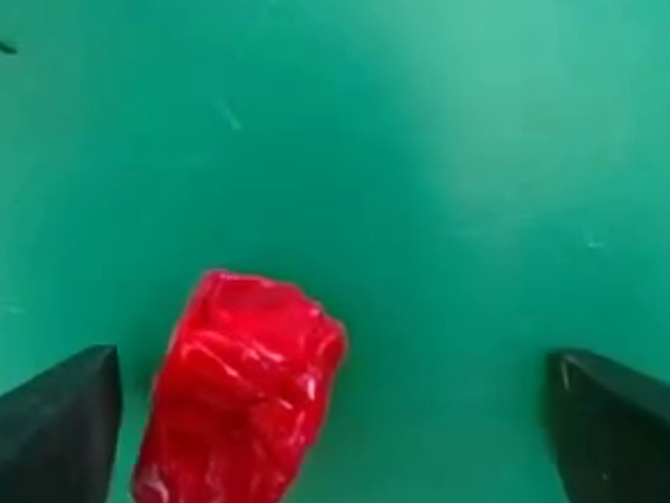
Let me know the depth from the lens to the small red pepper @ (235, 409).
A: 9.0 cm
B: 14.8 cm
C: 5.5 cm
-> A
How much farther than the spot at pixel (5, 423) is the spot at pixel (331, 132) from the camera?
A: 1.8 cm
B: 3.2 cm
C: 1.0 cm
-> B
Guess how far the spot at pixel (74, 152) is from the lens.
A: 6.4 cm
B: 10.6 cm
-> B
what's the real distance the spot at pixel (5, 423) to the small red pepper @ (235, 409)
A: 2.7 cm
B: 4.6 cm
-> A
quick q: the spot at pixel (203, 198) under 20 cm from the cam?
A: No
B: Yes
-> B
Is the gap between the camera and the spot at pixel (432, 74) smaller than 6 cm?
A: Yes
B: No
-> B
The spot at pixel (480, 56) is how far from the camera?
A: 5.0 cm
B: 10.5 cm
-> B
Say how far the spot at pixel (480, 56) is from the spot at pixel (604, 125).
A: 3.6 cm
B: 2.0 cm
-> B
